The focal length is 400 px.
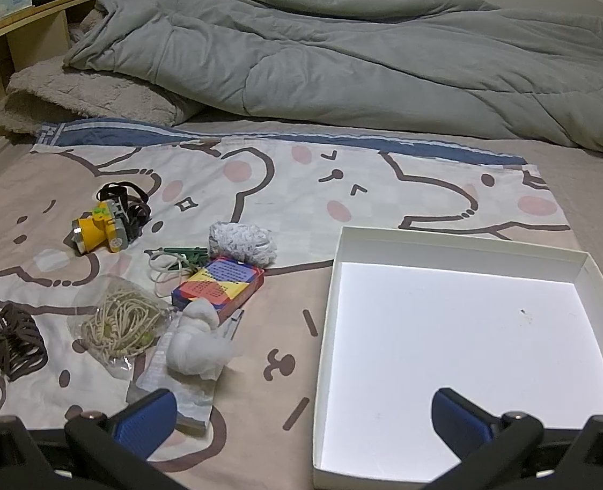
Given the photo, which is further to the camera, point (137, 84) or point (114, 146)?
point (137, 84)

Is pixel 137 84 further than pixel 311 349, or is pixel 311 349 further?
pixel 137 84

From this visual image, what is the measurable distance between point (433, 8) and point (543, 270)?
866 mm

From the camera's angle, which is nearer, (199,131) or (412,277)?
(412,277)

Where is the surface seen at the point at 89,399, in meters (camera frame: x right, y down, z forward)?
(-0.199, 0.138, 0.314)

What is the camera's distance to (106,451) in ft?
0.21

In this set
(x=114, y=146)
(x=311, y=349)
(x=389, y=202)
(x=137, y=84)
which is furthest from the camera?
(x=137, y=84)

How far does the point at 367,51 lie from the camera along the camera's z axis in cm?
76.8

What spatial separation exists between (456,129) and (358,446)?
0.66 m

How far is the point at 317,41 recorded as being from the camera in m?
0.81

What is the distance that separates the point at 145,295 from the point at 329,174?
320mm

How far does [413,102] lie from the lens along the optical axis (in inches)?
29.13

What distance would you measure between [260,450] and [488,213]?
1.484 feet

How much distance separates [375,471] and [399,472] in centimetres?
1.9

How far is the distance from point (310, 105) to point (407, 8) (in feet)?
1.60

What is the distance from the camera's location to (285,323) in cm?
39.1

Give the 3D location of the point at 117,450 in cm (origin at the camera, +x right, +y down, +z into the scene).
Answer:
(-3.7, 4.0, 6.6)

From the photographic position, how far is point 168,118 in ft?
2.54

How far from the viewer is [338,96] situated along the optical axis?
0.75m

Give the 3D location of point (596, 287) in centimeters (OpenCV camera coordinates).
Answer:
(34.4, 3.8, 37.1)

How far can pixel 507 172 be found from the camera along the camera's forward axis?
59.8 centimetres

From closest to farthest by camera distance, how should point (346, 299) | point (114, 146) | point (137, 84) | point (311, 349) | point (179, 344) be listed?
point (179, 344)
point (311, 349)
point (346, 299)
point (114, 146)
point (137, 84)

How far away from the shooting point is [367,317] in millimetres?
394
